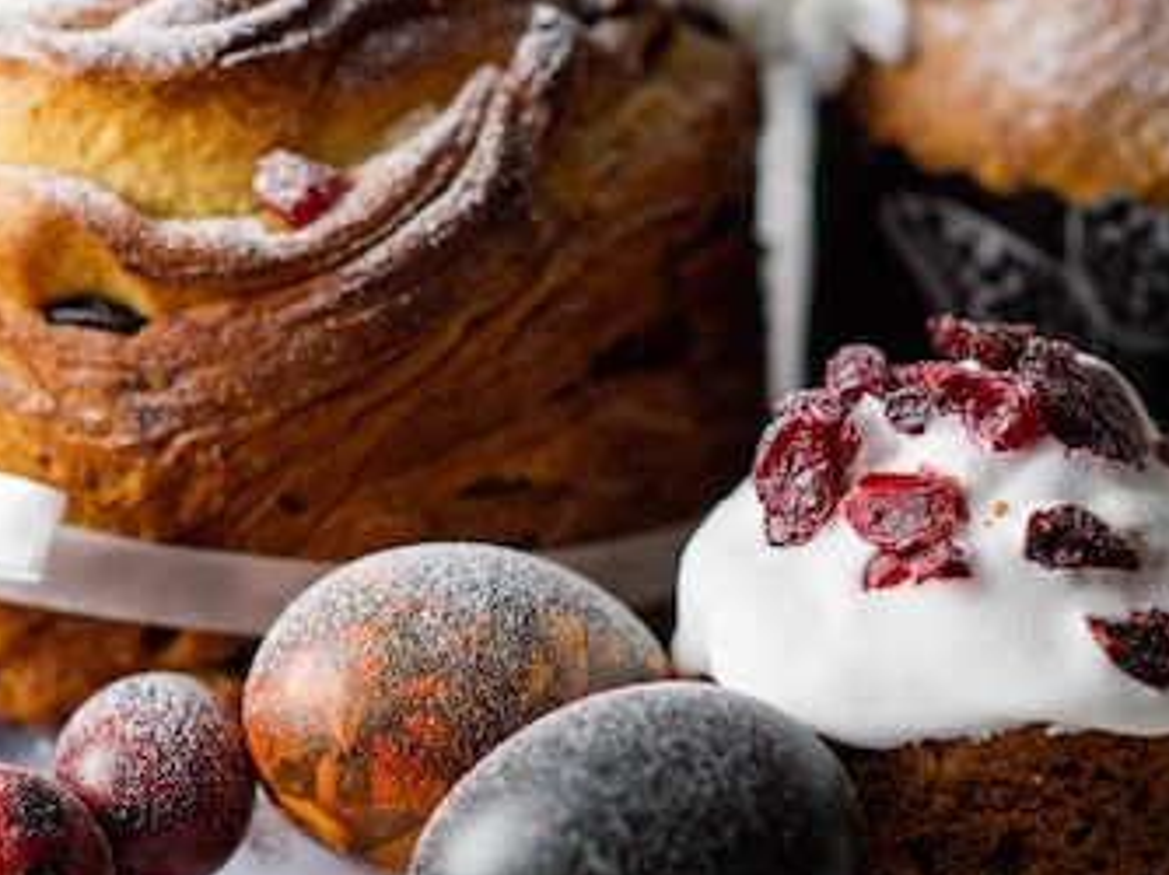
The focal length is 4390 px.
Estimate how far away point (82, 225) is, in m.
0.594
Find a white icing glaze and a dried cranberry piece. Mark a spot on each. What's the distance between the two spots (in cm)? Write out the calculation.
White icing glaze: pixel (988, 610), depth ≈ 53.5 cm
Dried cranberry piece: pixel (803, 467), depth ≈ 55.0 cm
Difference in the image plane ≈ 2.7 cm
Depth difference = 55.0 − 53.5 = 1.5 cm
Distance = √(difference in the image plane² + depth difference²) = √(2.7² + 1.5²) = 3.1 cm
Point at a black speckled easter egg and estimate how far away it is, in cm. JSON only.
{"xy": [642, 862], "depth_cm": 51.3}
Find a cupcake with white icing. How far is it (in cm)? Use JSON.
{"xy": [1006, 649], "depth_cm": 53.4}
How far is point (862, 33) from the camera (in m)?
0.660
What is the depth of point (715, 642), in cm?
55.3
